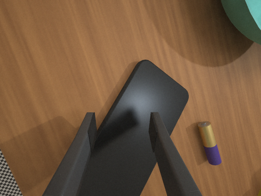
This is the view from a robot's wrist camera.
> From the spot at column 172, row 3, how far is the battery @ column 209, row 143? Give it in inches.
~6.1 inches
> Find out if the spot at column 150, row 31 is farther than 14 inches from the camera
no
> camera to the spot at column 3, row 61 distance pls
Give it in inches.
~4.2 inches
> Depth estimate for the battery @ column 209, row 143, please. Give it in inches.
~6.5 inches
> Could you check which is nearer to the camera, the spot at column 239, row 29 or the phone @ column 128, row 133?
the phone @ column 128, row 133
